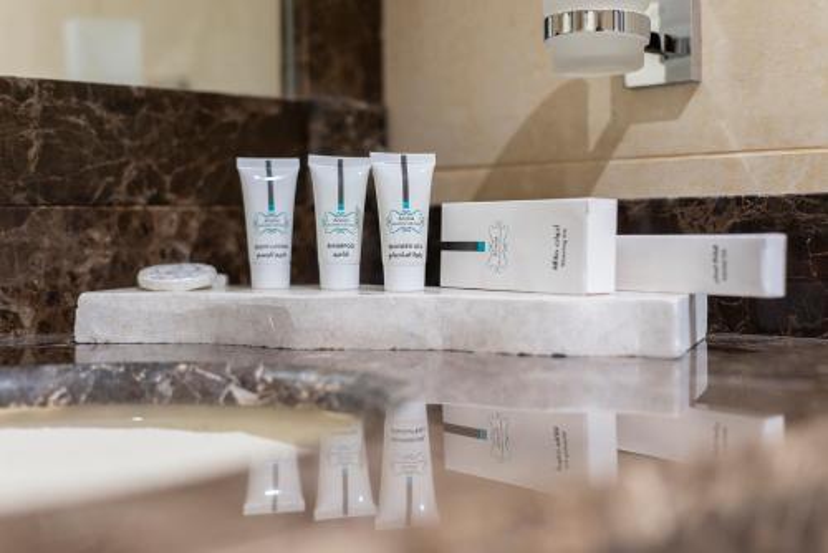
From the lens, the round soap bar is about 40.8 inches away.
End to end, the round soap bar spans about 2.0 inches.
